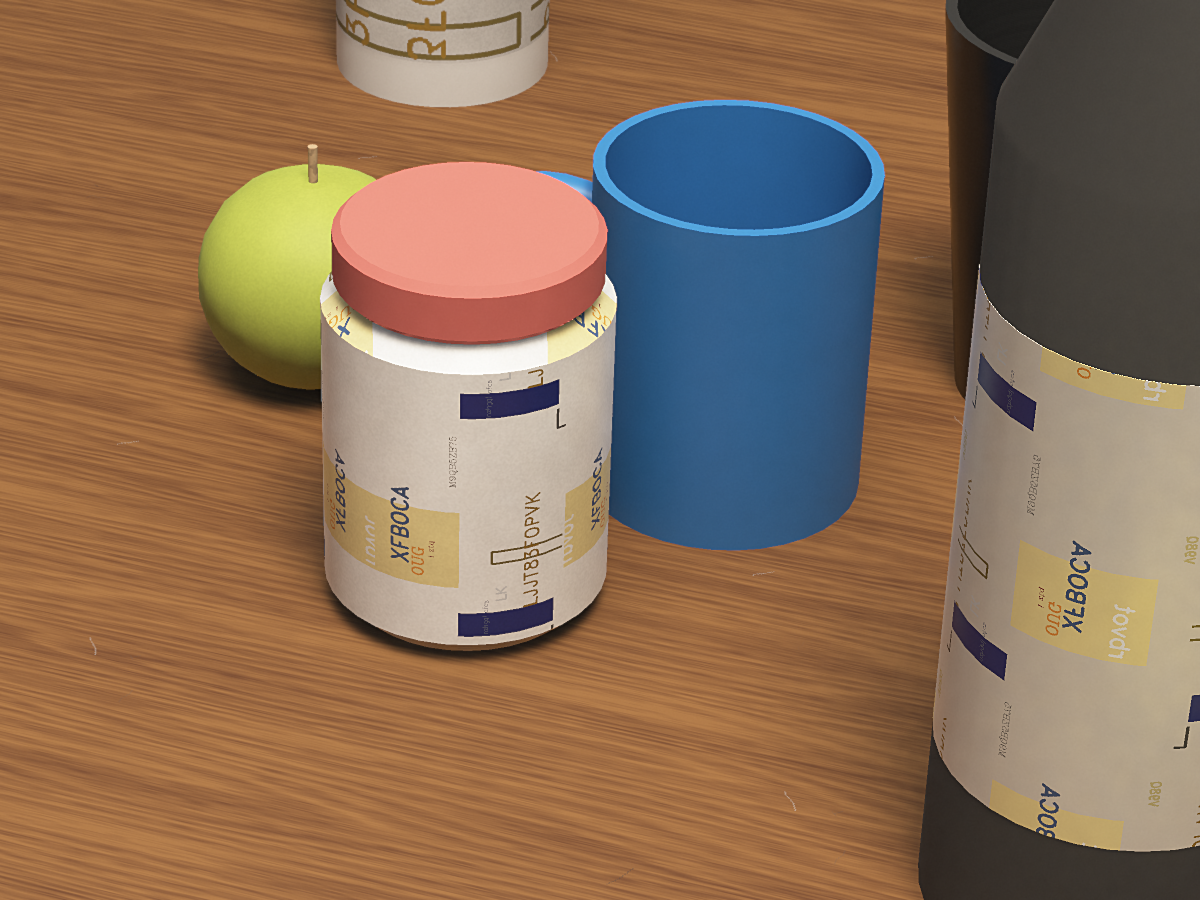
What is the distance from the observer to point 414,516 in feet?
2.56

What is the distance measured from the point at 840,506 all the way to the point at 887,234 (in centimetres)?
15.2

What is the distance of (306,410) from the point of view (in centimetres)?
89.6

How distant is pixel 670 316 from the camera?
2.672ft

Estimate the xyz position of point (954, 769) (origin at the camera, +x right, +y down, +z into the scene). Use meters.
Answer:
(0.074, 0.066, 0.705)

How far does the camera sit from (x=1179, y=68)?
60.6 centimetres

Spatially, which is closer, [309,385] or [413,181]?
[413,181]

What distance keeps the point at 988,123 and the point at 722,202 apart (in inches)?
2.80

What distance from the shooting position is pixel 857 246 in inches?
32.11

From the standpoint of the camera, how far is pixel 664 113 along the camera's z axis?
2.792 ft

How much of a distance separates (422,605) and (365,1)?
0.30 metres

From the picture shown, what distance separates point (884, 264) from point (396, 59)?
173 millimetres

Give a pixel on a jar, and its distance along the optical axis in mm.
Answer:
[467,404], 763 mm

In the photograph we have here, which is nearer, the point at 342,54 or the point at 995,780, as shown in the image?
the point at 995,780

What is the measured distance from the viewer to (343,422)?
78.2cm

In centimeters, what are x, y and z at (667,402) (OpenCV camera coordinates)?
(1.6, -1.2, 82.7)

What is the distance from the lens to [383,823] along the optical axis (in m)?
0.75

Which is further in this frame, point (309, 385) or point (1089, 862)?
point (309, 385)
